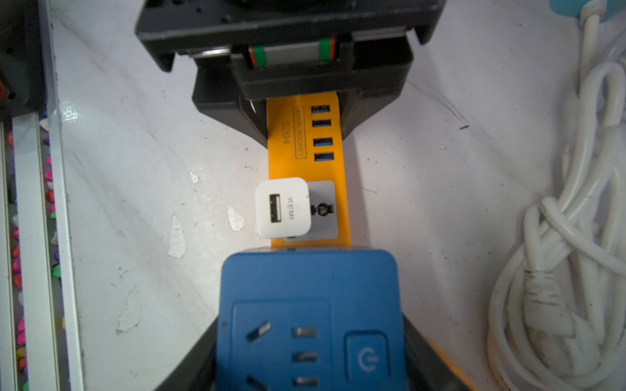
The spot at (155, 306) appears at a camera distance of 16 centimetres.
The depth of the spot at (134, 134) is 18 centimetres.
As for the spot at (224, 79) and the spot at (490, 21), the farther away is the spot at (490, 21).
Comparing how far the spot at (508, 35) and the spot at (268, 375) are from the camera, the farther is the spot at (508, 35).
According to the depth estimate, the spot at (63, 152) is 18 centimetres from the camera.
